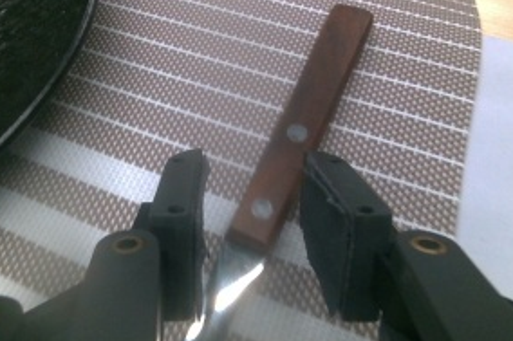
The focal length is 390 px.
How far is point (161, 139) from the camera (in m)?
0.13
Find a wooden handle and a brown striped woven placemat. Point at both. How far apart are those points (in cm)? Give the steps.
Wooden handle: at (335, 55), depth ≈ 13.1 cm
Brown striped woven placemat: at (179, 82), depth ≈ 14.0 cm
Difference in the image plane ≈ 5.3 cm
Depth difference = 14.0 − 13.1 = 0.9 cm
Straight-line distance = √(difference in the image plane² + depth difference²) = √(5.3² + 0.9²) = 5.4 cm
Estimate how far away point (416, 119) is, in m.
0.13
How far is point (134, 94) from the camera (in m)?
0.14
